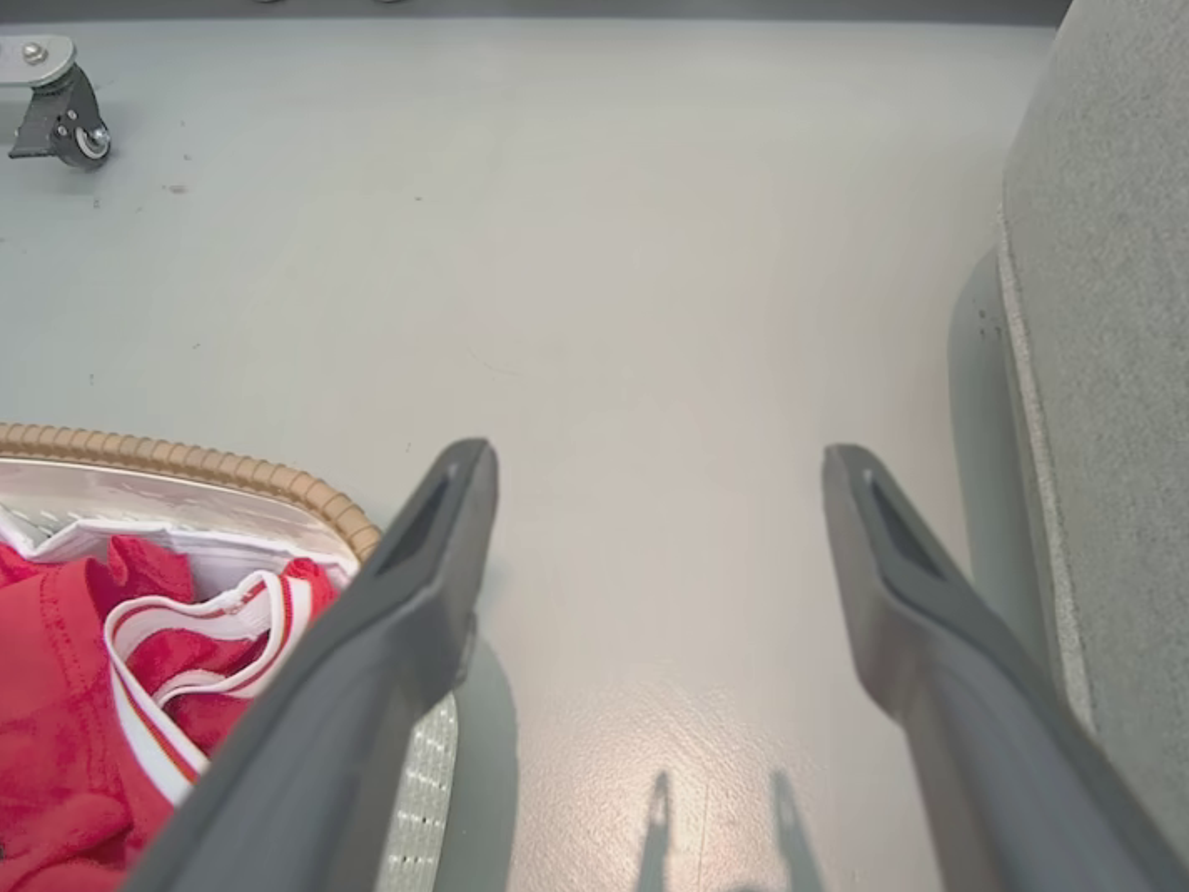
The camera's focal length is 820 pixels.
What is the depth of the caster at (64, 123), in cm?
54.4
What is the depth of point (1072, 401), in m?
0.263
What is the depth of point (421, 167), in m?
0.549
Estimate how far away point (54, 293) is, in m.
0.518
